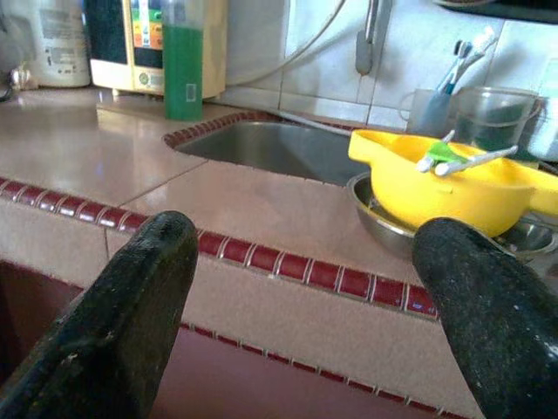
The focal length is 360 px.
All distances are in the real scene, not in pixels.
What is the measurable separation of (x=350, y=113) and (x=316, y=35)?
165mm

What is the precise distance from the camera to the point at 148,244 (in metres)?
0.079

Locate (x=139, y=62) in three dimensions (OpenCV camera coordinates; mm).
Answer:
(-251, -262, 625)

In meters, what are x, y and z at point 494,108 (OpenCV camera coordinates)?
(0.337, -0.156, 0.541)

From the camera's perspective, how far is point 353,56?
2.243ft

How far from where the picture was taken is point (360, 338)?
219 millimetres

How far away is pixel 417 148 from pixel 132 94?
597 mm

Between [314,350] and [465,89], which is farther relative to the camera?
[465,89]

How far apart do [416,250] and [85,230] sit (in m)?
0.248

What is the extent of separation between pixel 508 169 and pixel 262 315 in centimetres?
21.2

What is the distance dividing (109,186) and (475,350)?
11.81 inches

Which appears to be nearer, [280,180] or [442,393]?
[442,393]

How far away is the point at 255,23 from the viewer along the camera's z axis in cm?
71.5

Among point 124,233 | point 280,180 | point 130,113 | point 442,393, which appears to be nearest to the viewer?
point 442,393

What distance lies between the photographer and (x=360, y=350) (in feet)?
0.729

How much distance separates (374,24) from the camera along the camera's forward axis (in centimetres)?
63.3

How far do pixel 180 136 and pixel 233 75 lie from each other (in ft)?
1.116

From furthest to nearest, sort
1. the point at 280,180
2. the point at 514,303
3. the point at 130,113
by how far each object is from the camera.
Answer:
the point at 130,113, the point at 280,180, the point at 514,303

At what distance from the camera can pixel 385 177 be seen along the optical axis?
0.773 ft

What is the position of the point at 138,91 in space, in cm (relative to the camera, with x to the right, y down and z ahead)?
(-26.2, -21.8, 64.9)

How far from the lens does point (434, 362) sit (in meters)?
0.208

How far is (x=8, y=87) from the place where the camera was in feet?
2.102

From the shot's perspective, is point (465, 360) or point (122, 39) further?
point (122, 39)
